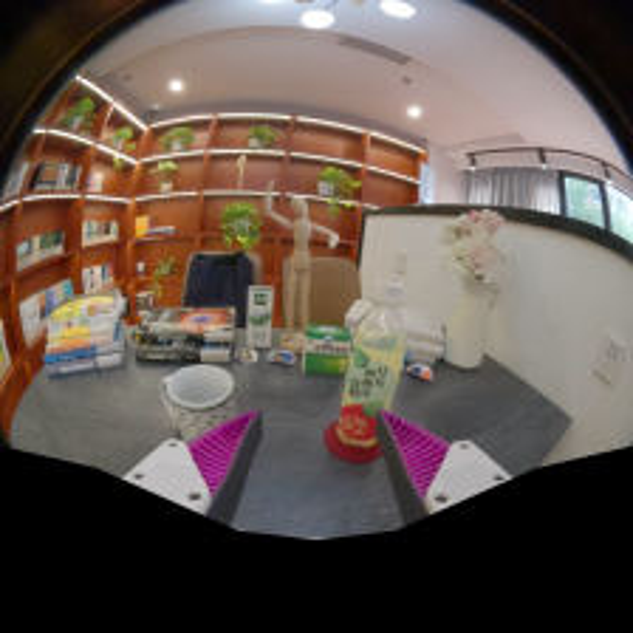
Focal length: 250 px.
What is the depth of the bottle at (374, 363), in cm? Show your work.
Actual size ≈ 5.0 cm
Edges: (352, 359), (399, 369)
Apparent size = sqrt((399 - 352)^2 + (369 - 359)^2) = 48 px
Depth = focal length * actual size / apparent size = 250 * 5.0 / 48 = 26.0 cm
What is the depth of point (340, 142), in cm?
217.7
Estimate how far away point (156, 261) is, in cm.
221.6
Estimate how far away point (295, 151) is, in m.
2.12
